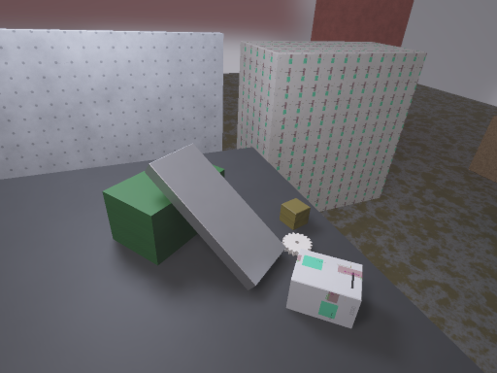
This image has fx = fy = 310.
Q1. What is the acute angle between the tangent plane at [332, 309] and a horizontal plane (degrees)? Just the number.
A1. 90

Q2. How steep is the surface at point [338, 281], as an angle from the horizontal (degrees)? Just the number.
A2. 0

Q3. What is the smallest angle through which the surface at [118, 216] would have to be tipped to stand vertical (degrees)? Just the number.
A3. 0

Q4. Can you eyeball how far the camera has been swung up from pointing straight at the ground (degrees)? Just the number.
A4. 59

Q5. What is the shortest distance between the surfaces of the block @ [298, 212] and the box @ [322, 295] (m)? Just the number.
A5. 0.086

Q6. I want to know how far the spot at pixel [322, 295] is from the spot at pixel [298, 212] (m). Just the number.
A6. 0.149

